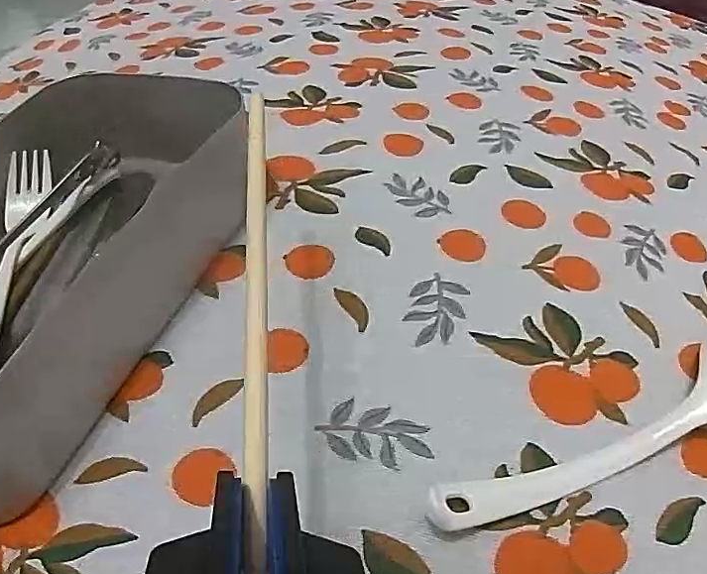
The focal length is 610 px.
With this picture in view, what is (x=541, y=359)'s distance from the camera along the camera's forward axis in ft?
0.731

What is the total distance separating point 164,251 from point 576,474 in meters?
0.166

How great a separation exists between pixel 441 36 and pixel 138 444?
37.5 cm

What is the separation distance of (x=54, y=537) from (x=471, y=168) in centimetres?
25.5

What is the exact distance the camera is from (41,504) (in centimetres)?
17.6

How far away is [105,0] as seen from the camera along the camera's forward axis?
55.2 centimetres

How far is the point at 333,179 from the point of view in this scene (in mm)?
301

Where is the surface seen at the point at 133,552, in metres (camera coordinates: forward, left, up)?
(0.166, 0.066, -0.082)

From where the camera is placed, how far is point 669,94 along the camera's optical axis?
1.283ft

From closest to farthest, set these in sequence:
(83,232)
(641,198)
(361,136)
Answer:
(83,232), (641,198), (361,136)

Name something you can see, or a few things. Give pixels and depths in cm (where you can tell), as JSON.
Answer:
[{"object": "pale chopstick", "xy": [254, 270]}, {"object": "grey metal tray", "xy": [118, 309], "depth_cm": 19.8}, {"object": "white ceramic spoon", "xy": [652, 438], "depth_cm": 19.0}]

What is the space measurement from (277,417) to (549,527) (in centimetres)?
9.9

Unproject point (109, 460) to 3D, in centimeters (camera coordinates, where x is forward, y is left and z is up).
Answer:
(19.0, 8.2, -5.9)

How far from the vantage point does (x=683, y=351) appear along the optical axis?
226 mm

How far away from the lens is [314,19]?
18.34 inches

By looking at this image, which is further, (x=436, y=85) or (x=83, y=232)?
(x=436, y=85)

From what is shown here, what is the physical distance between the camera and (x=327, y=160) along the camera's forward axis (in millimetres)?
314

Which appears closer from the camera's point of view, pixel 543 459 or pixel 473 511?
pixel 473 511
